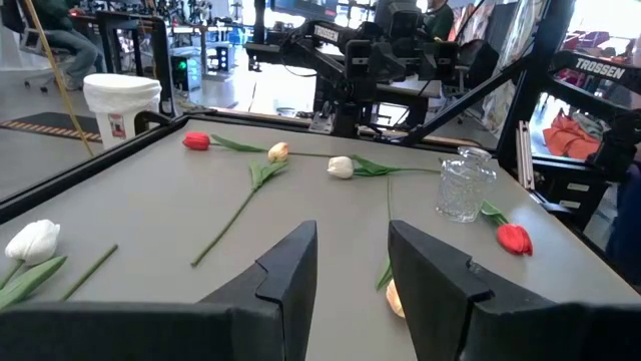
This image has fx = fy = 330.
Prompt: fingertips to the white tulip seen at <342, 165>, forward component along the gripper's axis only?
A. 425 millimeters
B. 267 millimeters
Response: A.

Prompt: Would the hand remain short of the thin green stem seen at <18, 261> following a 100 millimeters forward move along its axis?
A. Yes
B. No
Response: A.

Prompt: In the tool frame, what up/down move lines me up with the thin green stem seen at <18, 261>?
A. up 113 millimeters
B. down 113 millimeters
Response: B.

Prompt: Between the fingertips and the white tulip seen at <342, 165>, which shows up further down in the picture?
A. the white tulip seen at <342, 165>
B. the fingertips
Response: B.

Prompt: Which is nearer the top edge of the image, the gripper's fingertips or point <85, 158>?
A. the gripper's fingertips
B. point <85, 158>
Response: B.

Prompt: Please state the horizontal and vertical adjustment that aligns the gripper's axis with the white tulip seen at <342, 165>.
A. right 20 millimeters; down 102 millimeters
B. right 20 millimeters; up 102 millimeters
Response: A.

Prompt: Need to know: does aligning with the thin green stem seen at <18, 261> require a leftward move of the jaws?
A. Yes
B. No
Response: A.

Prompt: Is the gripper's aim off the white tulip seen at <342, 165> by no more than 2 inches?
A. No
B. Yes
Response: A.

